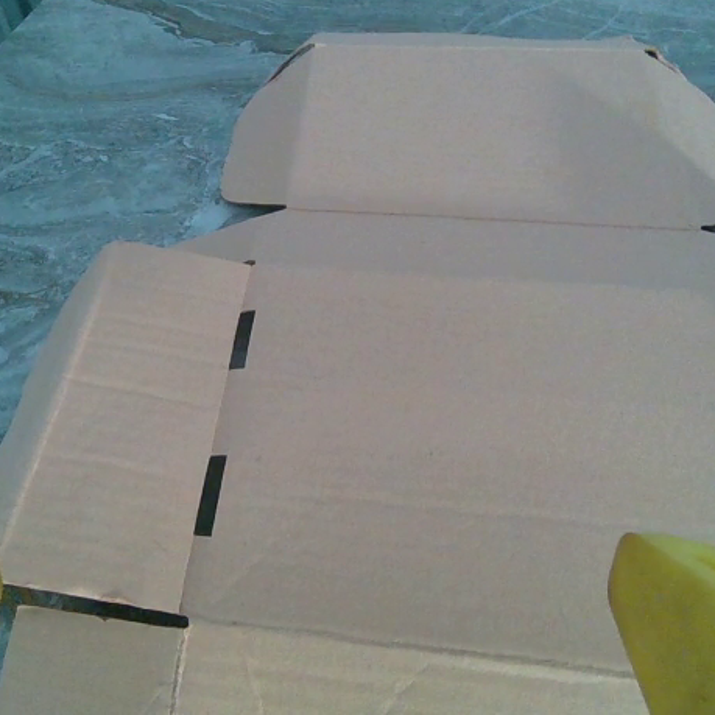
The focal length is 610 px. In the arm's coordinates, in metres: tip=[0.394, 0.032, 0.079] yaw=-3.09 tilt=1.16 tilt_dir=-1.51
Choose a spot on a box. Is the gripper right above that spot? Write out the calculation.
Box: at (351, 435)
Where the gripper would land: (308, 646)
Gap right in the image: about 0.011 m
Gap up in the image: about 0.046 m
Image right, in the arm's axes = (cos(yaw), sin(yaw)) = (cos(-3.09), sin(-3.09)) = (-0.999, -0.052)
Image up, in the arm's axes = (-sin(yaw), cos(yaw)) = (0.052, -0.999)
Move = gap right * image right + gap up * image up = 0.011 * (-0.999, -0.052) + 0.046 * (0.052, -0.999) = (-0.009, -0.047) m
Target = tip + move = (0.394, 0.032) + (-0.009, -0.047) = (0.385, -0.015) m
Length of the move = sqrt((-0.009)^2 + (-0.047)^2) = 0.048 m
Lined up (within 0.02 m)? 0.048 >= 0.02, so no
